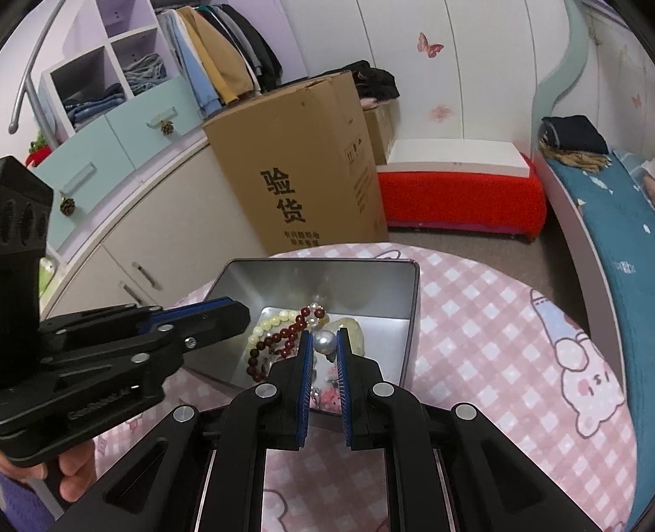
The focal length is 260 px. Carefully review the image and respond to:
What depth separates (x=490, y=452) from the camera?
4.8 cm

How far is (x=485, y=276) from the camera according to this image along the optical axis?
20.2 cm

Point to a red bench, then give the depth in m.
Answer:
(460,202), 1.026 m

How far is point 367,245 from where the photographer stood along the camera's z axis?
10.61 inches

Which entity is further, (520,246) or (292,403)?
(520,246)

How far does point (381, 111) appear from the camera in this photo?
1.007m

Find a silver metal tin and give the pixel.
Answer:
[406, 300]

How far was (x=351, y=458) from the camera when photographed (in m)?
0.137

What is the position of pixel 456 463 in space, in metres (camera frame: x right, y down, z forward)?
(0.035, 0.053, 0.050)

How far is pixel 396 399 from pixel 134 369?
0.283ft

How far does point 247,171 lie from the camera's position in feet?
2.749

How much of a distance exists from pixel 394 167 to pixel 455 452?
1165mm

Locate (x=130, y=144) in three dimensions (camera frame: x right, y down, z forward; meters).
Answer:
(-0.634, -0.404, 0.615)

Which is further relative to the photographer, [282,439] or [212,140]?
[212,140]

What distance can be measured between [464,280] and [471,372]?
8.3 centimetres

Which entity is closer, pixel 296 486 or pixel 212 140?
pixel 296 486

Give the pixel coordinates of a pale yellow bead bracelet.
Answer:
(269, 324)

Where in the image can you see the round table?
(498, 317)

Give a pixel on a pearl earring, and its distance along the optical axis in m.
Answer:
(324, 341), 0.129 m

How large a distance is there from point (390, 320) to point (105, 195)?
2.818ft

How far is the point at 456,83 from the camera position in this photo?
925 millimetres

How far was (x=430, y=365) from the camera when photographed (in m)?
0.168

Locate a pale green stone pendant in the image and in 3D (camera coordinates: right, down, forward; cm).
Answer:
[357,330], at (2.3, 4.9, 19.5)
